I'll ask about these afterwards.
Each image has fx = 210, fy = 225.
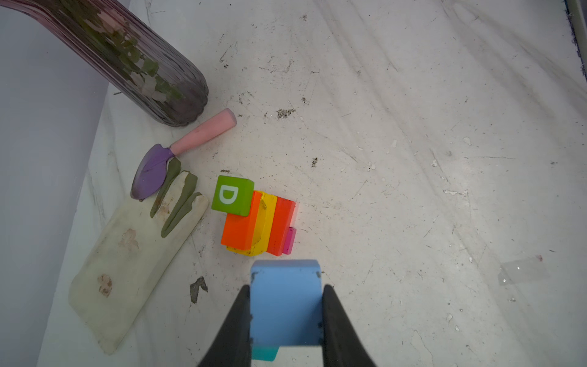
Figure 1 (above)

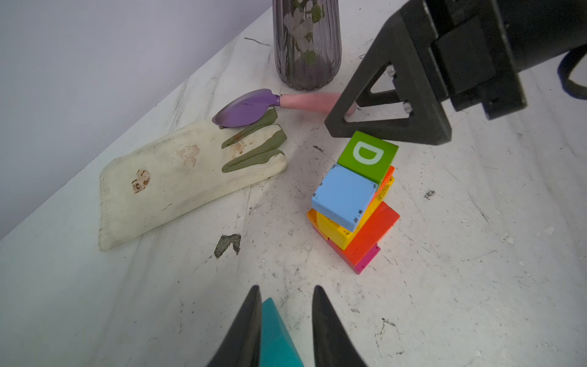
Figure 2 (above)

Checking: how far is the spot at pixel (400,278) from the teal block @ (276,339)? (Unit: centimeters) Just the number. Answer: 11.9
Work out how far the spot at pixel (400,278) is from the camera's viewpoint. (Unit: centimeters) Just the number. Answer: 18.7
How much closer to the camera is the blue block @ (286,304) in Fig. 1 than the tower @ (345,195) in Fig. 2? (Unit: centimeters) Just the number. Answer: 3.5
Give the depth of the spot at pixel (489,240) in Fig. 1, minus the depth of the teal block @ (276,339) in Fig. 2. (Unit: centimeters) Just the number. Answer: 4.9
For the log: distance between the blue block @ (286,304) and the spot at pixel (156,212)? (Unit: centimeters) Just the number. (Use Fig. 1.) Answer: 29.3
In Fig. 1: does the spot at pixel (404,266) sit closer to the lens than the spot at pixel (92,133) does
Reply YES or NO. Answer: YES.
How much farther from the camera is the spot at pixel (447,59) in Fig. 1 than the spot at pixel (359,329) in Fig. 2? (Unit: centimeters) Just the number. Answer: 7.9
